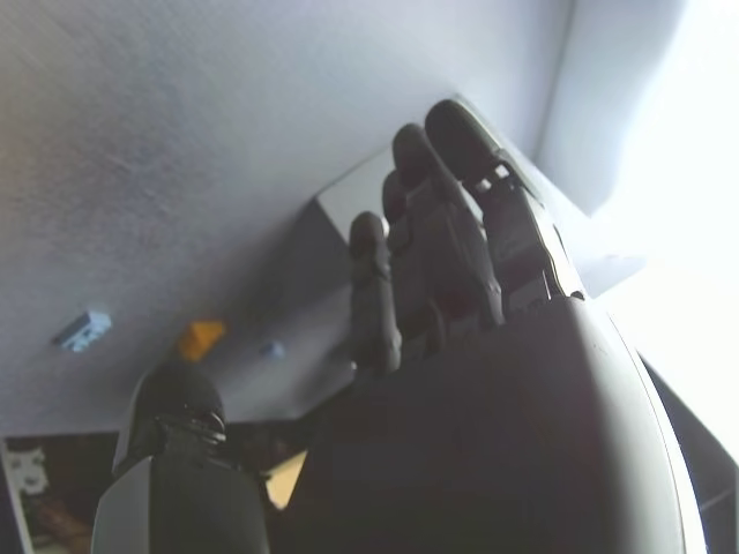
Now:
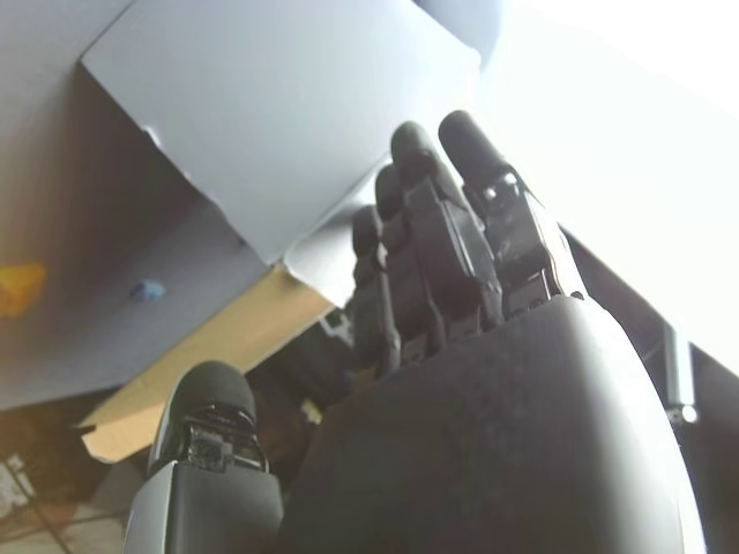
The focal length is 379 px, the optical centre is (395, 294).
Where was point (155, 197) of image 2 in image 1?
[312, 283]
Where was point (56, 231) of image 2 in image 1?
[244, 301]
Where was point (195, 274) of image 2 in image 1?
[309, 340]
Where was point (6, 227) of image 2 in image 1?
[218, 295]
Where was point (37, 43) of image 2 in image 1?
[297, 187]
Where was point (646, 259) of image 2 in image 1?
[722, 397]
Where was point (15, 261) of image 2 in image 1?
[209, 318]
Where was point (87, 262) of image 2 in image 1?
[249, 324]
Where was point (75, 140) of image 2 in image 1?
[287, 243]
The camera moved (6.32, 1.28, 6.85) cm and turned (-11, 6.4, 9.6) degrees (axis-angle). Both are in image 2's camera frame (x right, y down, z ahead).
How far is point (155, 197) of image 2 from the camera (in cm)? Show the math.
Same point in image 1: (312, 283)
Lens distortion: small
With the camera's turn undone = (312, 283) rotated by (11, -6.4, -9.6) degrees = (257, 226)
Parallax in x = 257 - 155 = 102 px
Pixels from centre = 257 - 395 = -138 px
Depth = (focal length × move right - pixels from centre × move ahead) / parallax = (379 × 6.32 - (-138) × 6.85) / 102 = (2395.28 - (-945.3)) / 102 = 3340.58 / 102 = 32.8 cm
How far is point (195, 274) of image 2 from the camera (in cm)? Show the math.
Same point in image 1: (309, 340)
Lens distortion: small
With the camera's turn undone = (309, 340) rotated by (11, -6.4, -9.6) degrees = (267, 285)
Parallax in x = 267 - 195 = 72 px
Pixels from centre = 267 - 395 = -128 px
Depth = (focal length × move right - pixels from centre × move ahead) / parallax = (379 × 6.32 - (-128) × 6.85) / 72 = (2395.28 - (-876.8)) / 72 = 3272.08 / 72 = 45.4 cm
